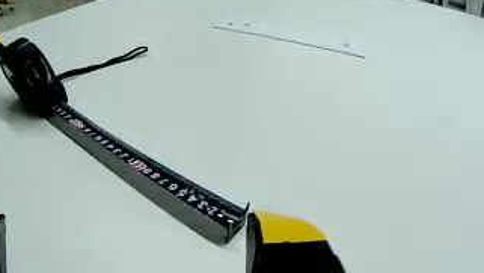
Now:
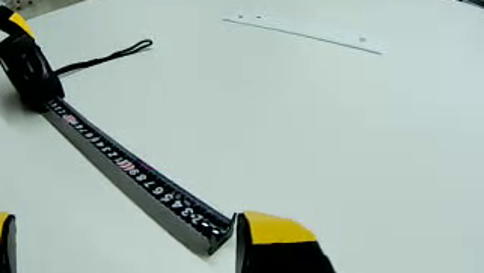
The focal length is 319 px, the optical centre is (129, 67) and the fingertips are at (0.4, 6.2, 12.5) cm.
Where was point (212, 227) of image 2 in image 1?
[227, 217]
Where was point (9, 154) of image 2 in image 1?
[14, 158]
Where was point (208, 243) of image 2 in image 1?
[225, 232]
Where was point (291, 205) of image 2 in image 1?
[296, 206]
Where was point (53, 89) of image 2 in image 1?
[57, 95]
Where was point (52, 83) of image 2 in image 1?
[55, 89]
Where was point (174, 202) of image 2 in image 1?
[189, 197]
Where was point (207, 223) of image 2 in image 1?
[222, 214]
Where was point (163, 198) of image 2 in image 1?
[178, 193]
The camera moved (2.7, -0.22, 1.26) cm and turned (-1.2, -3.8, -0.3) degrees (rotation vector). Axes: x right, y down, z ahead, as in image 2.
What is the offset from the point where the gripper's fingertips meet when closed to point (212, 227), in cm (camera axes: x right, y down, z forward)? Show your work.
Match in image 1: (227, 217)
Lens distortion: too large to triangulate
Depth ~ 17.7 cm
Right of the camera ~ 5.2 cm
Down from the camera ~ 10.0 cm
Offset = (right, down, depth) - fingertips = (5.2, 10.0, 17.7) - (0.4, 6.2, 12.5) = (4.8, 3.8, 5.2) cm
If I closed now, would that point be between the fingertips? no
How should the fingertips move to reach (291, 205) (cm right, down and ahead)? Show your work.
Match in image 1: (296, 206)
Lens distortion: large, but it has little effect on this depth
Corrected for the turn = (296, 206) rotated by (1.2, 3.8, 0.3) degrees = (322, 204)
Shift in x = 322 - 291 = 31 px
Pixels from centre = 322 - 129 = 193 px
Depth = (focal length * move right - pixels from centre * move ahead) / shift = (319 * 2.7 - 193 * 1.26) / 31 = (861.3 - 243.18) / 31 = 618.12 / 31 = 19.9 cm
Right of the camera ~ 12.1 cm
Down from the camera ~ 10.3 cm
Offset = (right, down, depth) - fingertips = (12.1, 10.3, 19.9) - (0.4, 6.2, 12.5) = (11.7, 4.1, 7.4) cm
If I closed now, would that point be between the fingertips? no
